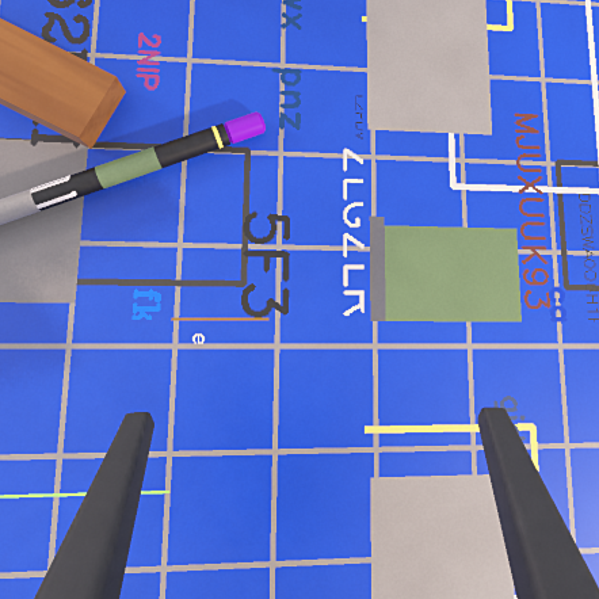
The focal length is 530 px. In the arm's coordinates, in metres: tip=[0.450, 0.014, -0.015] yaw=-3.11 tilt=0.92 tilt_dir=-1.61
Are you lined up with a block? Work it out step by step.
Block: at (25, 72)
Going straight down, the gripper lands at: (299, 382)
Gap right in the picture ~ -0.087 m
Gap up in the picture ~ 0.097 m
Picture right, in the arm's axes = (cos(yaw), sin(yaw)) = (cos(-3.11), sin(-3.11)) = (-1.000, -0.032)
Picture up, in the arm's axes = (-sin(yaw), cos(yaw)) = (0.032, -1.000)
Move = gap right * picture right + gap up * picture up = -0.087 * (-1.000, -0.032) + 0.097 * (0.032, -1.000) = (0.090, -0.094) m
Goal = tip + move = (0.450, 0.014) + (0.090, -0.094) = (0.540, -0.080) m
Distance to move = sqrt(0.090**2 + (-0.094)**2) = 0.130 m
Lined up (within 0.02 m)? 0.130 >= 0.02, so no
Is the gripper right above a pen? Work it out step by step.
Pen: at (99, 178)
Going straight down, the gripper lands at: (299, 382)
Gap right in the picture ~ -0.064 m
Gap up in the picture ~ 0.065 m
Picture right, in the arm's axes = (cos(yaw), sin(yaw)) = (cos(-3.11), sin(-3.11)) = (-1.000, -0.032)
Picture up, in the arm's axes = (-sin(yaw), cos(yaw)) = (0.032, -1.000)
Move = gap right * picture right + gap up * picture up = -0.064 * (-1.000, -0.032) + 0.065 * (0.032, -1.000) = (0.066, -0.063) m
Goal = tip + move = (0.450, 0.014) + (0.066, -0.063) = (0.516, -0.049) m
Distance to move = sqrt(0.066**2 + (-0.063)**2) = 0.091 m
Lined up (within 0.02 m)? 0.091 >= 0.02, so no
